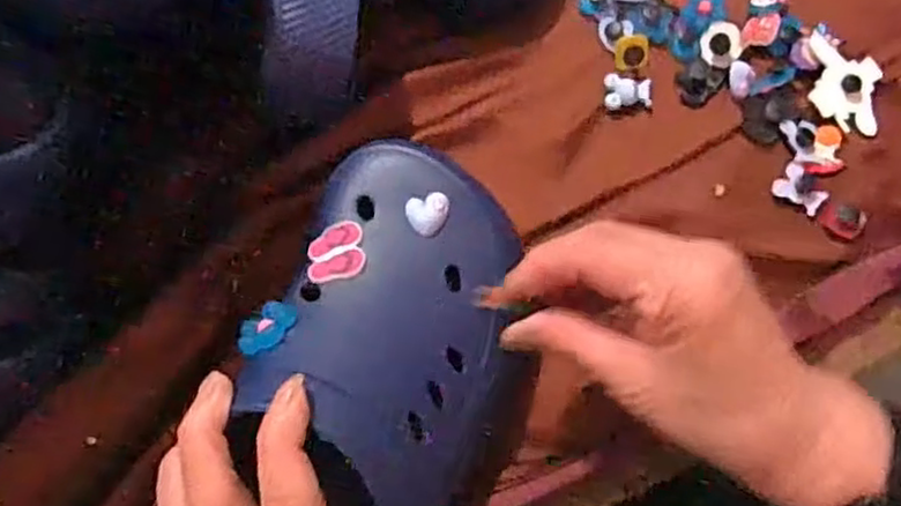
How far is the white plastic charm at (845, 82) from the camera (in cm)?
42.5
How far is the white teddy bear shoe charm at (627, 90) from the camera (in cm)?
42.6
